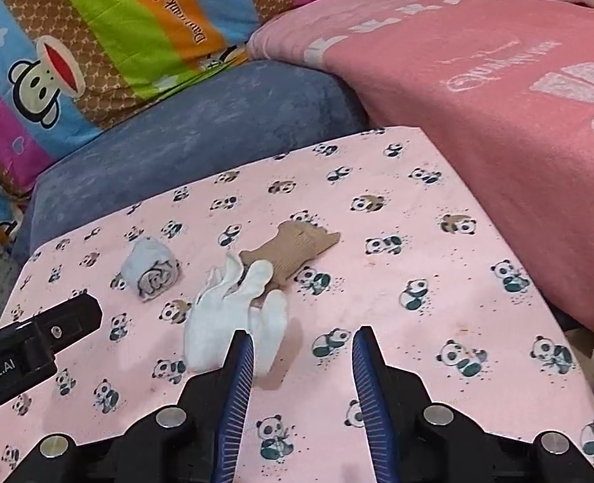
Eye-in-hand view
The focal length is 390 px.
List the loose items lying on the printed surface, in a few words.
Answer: White glove, brown cloth item, rolled light grey-blue fabric
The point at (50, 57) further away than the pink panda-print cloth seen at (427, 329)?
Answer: Yes.
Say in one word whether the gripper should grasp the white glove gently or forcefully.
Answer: Gently
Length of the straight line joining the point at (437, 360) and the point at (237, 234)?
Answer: Roughly 25.7 cm.
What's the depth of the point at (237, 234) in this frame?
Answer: Roughly 43.5 cm.
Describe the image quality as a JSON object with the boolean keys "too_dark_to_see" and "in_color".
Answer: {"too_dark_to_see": false, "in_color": true}
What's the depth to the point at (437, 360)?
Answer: Roughly 26.5 cm.
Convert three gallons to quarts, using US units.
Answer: 12 quarts
